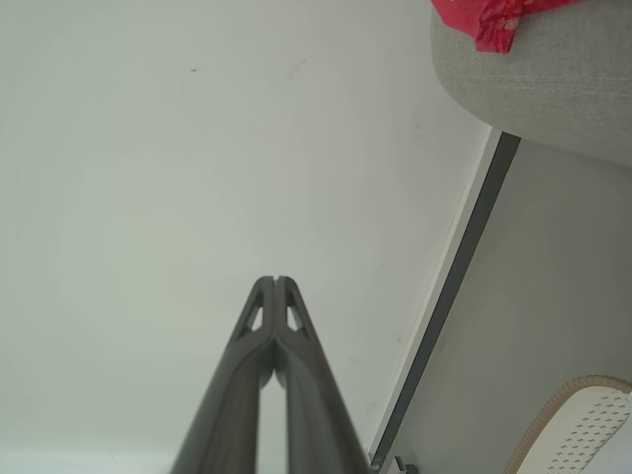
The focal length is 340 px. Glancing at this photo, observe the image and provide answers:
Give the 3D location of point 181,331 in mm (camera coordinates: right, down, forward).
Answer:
(-313, 217, 738)

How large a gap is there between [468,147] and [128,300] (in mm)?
748

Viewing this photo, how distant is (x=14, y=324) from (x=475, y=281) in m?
1.02

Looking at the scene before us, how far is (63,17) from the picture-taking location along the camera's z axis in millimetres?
472

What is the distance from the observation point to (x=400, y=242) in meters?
0.73

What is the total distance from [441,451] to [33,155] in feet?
3.49

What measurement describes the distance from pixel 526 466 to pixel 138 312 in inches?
28.84

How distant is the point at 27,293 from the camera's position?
2.068ft

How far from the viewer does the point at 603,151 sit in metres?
0.25

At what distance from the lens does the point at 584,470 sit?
1.382 ft

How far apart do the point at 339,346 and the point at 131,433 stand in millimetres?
648

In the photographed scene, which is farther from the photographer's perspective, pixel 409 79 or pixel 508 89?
pixel 409 79

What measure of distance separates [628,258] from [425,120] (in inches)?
14.14

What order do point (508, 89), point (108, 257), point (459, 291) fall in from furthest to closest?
point (459, 291) > point (108, 257) > point (508, 89)

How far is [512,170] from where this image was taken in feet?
2.27

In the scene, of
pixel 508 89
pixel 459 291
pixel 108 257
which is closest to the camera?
pixel 508 89

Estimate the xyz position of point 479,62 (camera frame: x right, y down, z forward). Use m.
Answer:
(0.125, -0.135, 0.282)

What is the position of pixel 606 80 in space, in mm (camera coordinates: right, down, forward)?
(150, -81, 190)

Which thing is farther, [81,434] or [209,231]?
[81,434]

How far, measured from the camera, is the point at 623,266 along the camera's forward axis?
481 millimetres

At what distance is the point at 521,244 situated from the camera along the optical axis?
2.156 feet

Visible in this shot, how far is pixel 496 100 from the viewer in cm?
29.4

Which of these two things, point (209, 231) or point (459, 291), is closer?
point (209, 231)
